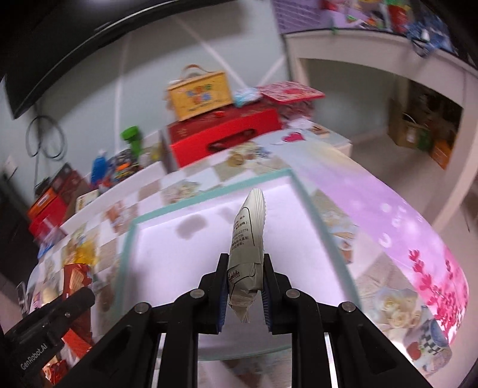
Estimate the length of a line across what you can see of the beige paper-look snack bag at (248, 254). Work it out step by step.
Physical size ~ 2.0 cm
Opposite edges: (229, 254), (264, 255)
Size in pixels = sqrt((264 - 229)**2 + (255 - 254)**2) = 35 px
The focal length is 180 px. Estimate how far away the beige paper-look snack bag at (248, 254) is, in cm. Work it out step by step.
Depth = focal length * physical size / size in pixels = 180 * 2.0 / 35 = 10.3 cm
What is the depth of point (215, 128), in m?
0.469
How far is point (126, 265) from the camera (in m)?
0.245
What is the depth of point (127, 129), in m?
0.559
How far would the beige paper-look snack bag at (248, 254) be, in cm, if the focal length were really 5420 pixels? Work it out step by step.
Depth = focal length * physical size / size in pixels = 5420 * 2.0 / 35 = 309.7 cm
